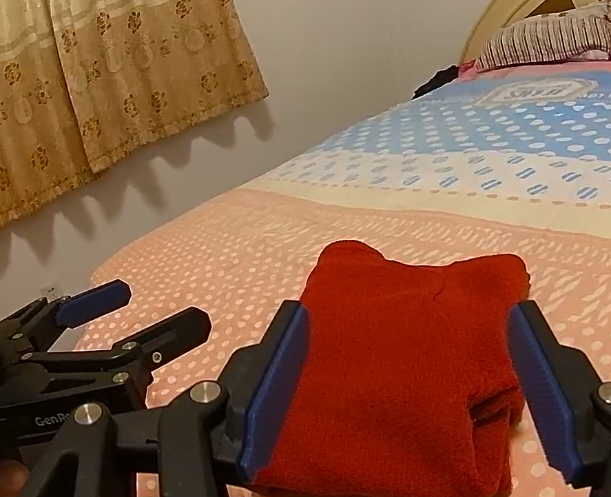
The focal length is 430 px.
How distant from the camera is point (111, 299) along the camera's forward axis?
0.27 meters

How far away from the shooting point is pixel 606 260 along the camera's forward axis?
1.119ft

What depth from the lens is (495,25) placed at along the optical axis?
1.67 meters

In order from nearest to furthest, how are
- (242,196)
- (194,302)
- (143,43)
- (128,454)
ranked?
(128,454) < (194,302) < (242,196) < (143,43)

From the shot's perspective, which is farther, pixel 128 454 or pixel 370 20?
pixel 370 20

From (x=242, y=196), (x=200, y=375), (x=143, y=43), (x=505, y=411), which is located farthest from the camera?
(x=143, y=43)

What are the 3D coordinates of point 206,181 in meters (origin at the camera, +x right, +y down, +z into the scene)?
(-0.433, -0.276, 1.790)

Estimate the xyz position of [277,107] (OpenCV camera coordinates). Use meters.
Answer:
(-0.147, -0.656, 1.924)

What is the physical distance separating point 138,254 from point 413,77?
2014mm

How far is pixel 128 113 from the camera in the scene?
1.42m

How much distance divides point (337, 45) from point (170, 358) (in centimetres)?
218.5

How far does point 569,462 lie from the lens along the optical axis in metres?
0.06

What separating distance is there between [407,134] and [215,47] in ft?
3.55

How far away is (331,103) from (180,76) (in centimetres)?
85.6

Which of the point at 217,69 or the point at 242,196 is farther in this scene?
the point at 217,69

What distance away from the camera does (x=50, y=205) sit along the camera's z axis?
1.39 m

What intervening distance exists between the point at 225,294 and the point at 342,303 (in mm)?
225

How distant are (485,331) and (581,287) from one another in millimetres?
137

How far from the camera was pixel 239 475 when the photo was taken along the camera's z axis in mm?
77

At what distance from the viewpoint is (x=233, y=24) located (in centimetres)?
161.5

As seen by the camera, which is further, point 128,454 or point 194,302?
point 194,302

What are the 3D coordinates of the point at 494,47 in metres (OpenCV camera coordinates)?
(0.731, -0.807, 1.432)

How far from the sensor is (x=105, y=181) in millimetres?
1514
